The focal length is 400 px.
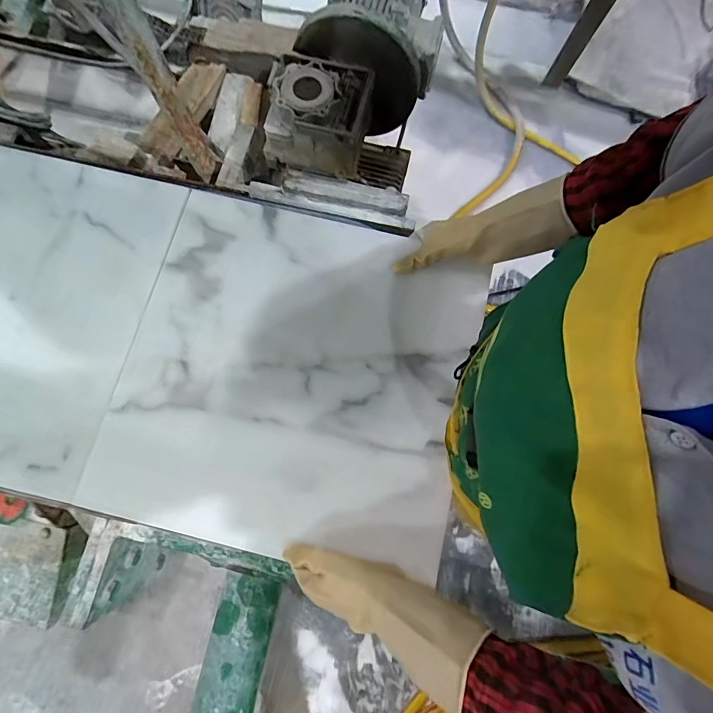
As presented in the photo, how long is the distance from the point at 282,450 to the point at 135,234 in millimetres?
372

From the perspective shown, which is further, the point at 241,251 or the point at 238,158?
the point at 238,158

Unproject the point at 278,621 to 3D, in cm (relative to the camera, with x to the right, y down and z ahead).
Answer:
(-22.3, 76.2, 115.4)

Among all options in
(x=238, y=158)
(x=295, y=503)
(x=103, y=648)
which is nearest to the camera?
(x=295, y=503)

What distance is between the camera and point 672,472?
0.665 ft

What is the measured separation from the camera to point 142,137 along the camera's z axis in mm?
813

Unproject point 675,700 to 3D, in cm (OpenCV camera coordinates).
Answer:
(15.3, 16.5, 19.3)

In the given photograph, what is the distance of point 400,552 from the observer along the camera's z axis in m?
0.479

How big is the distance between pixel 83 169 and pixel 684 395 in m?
0.759

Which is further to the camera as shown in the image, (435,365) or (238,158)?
(238,158)

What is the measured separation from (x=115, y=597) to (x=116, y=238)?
499 mm

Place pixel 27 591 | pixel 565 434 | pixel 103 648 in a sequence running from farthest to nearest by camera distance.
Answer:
1. pixel 103 648
2. pixel 27 591
3. pixel 565 434

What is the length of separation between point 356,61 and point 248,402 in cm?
50.6

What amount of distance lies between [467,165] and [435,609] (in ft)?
5.148

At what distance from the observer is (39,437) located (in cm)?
51.6

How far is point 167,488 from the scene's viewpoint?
48.6 centimetres

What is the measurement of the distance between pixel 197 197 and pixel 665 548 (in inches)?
25.37

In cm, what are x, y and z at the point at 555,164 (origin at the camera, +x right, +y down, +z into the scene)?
(71.5, -68.8, 144.2)

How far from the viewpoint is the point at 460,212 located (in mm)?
1441

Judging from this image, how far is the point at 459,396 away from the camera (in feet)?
1.464

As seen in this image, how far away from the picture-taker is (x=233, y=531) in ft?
1.589

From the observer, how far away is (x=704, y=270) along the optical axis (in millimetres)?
196

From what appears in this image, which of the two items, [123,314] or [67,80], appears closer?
[123,314]
